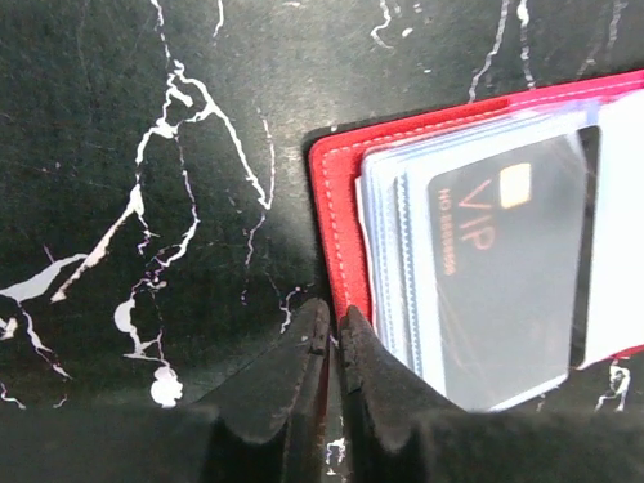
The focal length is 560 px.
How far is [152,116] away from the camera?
0.427 ft

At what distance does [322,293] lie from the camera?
6.38 inches

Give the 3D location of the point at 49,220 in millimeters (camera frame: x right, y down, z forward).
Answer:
(-64, -5, 133)

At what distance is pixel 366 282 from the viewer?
0.158m

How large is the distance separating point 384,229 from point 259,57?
0.171 ft

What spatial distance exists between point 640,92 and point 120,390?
0.556 feet

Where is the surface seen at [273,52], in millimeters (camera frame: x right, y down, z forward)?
(-11, -44, 131)

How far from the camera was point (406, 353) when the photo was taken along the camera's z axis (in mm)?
159

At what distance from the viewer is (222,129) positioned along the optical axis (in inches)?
5.33

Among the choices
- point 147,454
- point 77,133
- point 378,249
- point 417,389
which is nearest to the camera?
point 147,454

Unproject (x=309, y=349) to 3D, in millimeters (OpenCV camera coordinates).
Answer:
(-2, 23, 116)

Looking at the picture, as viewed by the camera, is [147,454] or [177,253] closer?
[147,454]

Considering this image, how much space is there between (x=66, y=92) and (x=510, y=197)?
0.111 m

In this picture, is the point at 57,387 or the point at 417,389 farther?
the point at 57,387

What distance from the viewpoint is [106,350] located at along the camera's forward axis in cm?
15.1

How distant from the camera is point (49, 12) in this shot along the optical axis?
11.6 centimetres

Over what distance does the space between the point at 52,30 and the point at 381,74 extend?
7.5 centimetres

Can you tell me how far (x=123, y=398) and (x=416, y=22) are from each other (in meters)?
0.128

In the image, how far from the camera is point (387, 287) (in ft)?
0.497

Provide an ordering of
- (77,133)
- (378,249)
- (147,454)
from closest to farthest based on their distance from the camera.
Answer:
(147,454) → (77,133) → (378,249)

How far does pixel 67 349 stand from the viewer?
0.147m

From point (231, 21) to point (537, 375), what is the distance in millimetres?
142

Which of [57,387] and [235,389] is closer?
[235,389]
